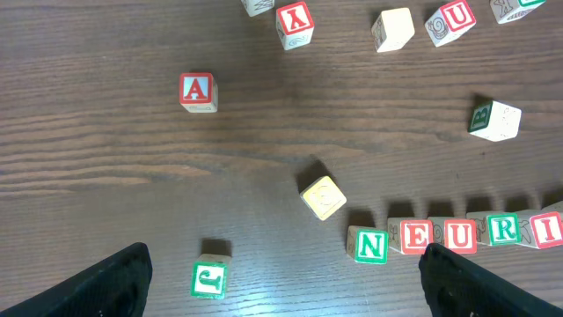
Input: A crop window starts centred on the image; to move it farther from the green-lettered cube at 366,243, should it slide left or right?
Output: left
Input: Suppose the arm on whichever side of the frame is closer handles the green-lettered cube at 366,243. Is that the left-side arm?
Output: no
